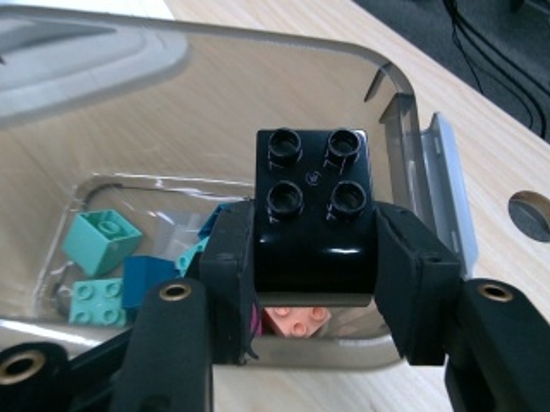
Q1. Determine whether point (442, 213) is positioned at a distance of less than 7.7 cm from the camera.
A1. No

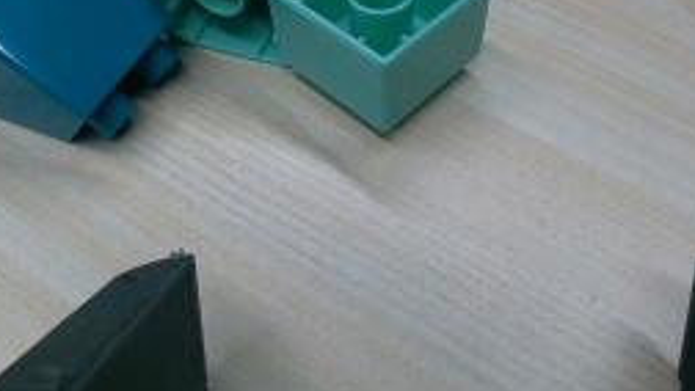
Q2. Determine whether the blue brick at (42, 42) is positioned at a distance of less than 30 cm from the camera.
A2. Yes

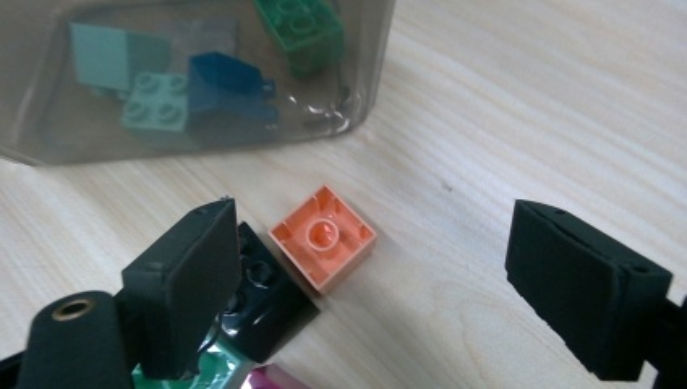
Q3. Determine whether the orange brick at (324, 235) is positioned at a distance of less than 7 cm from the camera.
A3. No

